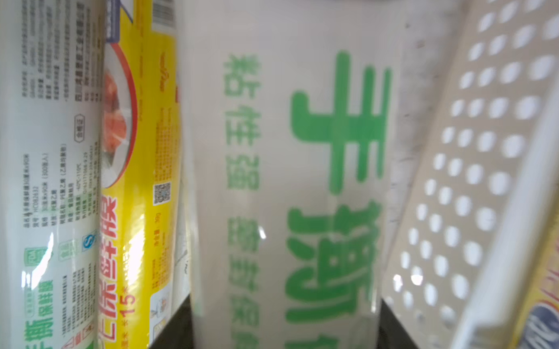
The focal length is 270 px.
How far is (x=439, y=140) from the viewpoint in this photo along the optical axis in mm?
158

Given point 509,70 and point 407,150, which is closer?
point 509,70

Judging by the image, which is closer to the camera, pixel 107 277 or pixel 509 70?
pixel 509 70

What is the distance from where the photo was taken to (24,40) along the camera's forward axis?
0.12 m

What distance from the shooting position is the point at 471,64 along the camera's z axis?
141 millimetres

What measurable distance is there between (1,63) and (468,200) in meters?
0.22

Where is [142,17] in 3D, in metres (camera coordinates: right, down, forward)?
(-0.065, -0.070, 0.122)

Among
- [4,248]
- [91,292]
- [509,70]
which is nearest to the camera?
[509,70]

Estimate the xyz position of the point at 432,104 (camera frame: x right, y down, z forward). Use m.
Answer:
(0.098, -0.043, 0.167)

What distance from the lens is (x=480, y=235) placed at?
0.362ft

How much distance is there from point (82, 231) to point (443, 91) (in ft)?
0.74

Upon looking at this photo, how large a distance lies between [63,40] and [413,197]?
8.18 inches

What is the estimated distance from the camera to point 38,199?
0.14m

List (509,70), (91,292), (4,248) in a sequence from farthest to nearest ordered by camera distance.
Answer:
1. (91,292)
2. (4,248)
3. (509,70)

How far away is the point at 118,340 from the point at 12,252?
70 millimetres

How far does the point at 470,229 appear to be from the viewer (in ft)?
0.38

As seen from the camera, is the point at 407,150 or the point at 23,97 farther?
the point at 407,150

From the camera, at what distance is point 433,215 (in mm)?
148

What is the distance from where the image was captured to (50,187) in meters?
0.14

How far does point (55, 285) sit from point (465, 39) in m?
0.26

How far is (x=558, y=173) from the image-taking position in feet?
0.58

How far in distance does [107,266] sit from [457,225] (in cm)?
18.0

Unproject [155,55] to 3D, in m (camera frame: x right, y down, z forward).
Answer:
(-0.061, -0.055, 0.128)
